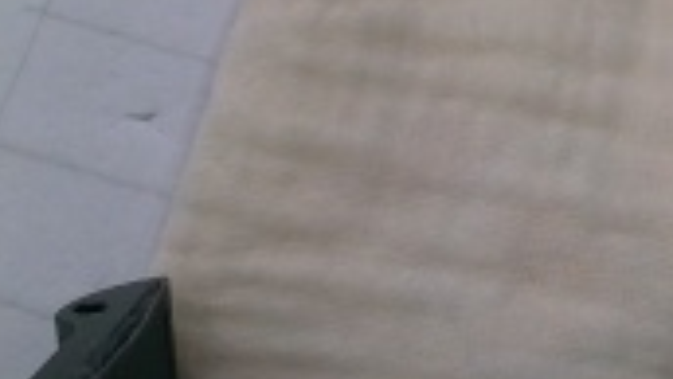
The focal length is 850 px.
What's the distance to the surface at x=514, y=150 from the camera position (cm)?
10.2
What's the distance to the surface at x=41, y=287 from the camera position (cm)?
10.9
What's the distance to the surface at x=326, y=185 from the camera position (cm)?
10.0
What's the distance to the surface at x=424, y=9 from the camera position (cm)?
10.8
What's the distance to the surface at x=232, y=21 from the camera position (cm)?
12.2
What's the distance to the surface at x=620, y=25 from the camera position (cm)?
10.7
